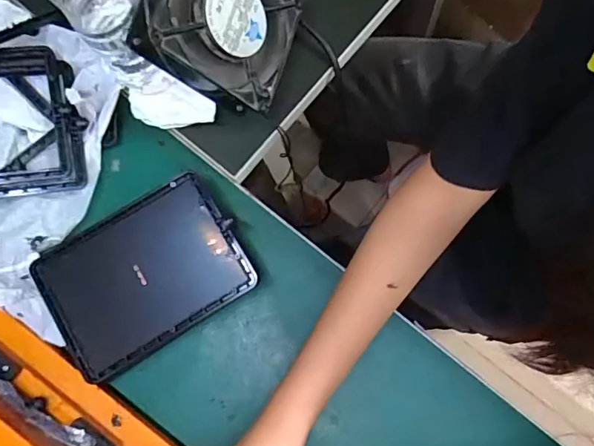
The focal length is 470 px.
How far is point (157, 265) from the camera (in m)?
0.403
